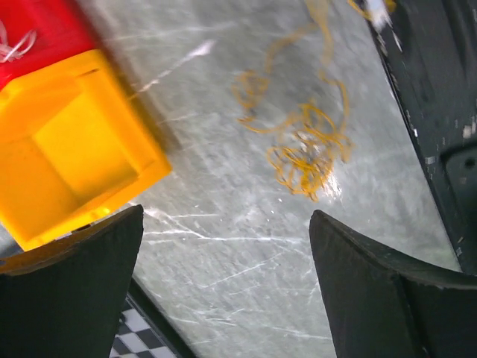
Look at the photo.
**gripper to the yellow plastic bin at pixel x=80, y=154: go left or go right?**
Left.

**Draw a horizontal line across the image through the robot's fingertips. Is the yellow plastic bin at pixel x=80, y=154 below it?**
No.

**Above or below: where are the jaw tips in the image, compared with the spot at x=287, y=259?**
Above.

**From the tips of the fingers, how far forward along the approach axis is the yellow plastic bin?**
15 centimeters.

